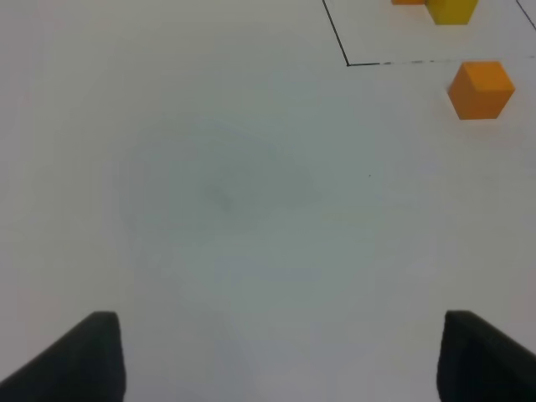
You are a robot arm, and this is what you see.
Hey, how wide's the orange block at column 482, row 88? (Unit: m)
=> 0.059 m
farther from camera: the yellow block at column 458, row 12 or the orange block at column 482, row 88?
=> The yellow block
